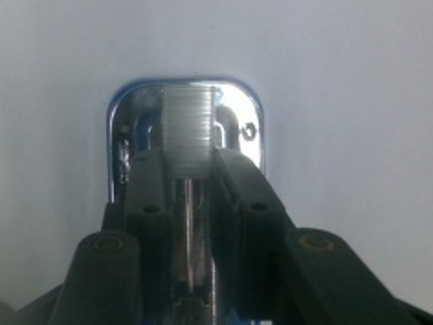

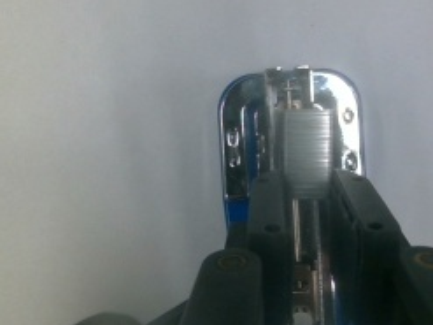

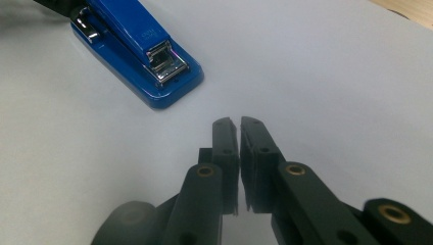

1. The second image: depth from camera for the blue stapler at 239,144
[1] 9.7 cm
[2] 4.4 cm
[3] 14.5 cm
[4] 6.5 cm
3
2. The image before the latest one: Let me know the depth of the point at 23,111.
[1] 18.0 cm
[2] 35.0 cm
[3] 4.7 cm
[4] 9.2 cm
1
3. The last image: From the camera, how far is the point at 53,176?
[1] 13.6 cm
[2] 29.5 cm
1
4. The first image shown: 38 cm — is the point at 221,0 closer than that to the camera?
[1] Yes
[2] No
1
